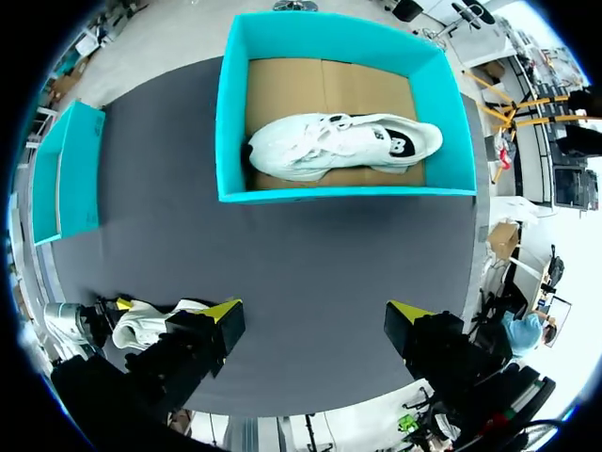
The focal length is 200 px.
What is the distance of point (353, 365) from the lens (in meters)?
0.421

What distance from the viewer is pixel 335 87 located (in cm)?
30.4

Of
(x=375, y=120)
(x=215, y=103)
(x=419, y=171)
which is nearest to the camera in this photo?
(x=375, y=120)

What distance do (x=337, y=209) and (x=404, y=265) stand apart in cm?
19.7

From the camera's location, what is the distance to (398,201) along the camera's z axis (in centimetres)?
36.8

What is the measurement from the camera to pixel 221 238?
31.8 centimetres

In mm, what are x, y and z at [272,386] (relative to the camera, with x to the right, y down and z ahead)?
(-114, 404, 391)

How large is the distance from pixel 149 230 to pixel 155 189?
0.264 feet

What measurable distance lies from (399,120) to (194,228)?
15.20 inches

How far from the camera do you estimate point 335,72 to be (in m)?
0.297

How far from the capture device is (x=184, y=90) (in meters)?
0.252

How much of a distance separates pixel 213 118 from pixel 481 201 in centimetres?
69.2

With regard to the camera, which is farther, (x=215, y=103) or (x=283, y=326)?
(x=283, y=326)

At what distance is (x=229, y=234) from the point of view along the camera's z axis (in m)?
0.319

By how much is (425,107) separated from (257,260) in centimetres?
45.6

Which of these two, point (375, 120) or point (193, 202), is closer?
point (375, 120)

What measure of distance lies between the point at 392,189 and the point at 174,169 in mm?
359

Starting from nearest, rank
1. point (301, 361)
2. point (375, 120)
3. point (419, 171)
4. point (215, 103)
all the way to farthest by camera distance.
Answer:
point (375, 120) → point (215, 103) → point (419, 171) → point (301, 361)

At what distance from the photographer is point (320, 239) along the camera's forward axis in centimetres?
35.1

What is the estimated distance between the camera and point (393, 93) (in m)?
0.324

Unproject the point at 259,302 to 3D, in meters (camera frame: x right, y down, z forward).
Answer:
(-0.108, 0.135, 0.349)

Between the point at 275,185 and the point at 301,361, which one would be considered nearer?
the point at 275,185

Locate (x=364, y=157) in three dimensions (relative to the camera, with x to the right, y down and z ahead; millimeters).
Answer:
(65, -99, 247)
